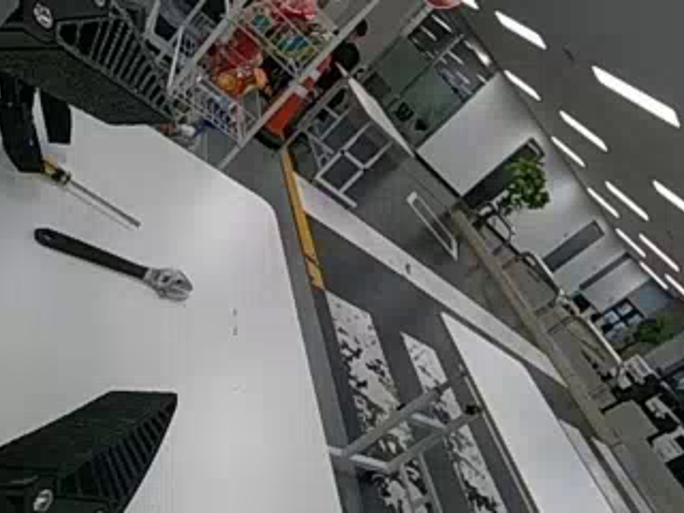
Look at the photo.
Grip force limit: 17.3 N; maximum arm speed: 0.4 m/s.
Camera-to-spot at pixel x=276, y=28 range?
1.27m

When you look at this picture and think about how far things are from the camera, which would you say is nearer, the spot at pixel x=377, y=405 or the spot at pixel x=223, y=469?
the spot at pixel x=223, y=469

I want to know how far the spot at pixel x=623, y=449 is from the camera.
5.41m

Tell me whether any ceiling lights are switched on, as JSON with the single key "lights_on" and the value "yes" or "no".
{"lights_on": "yes"}

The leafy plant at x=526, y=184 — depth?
7.09m

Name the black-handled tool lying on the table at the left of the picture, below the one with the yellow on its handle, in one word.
Wrench

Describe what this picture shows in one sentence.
A tilted view from between black gripper fingers shows hand tools on a white table, with a large indoor space of tables, shelving, plants and ceiling lights beyond.

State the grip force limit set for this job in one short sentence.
The grip force limit is 17.3 N.

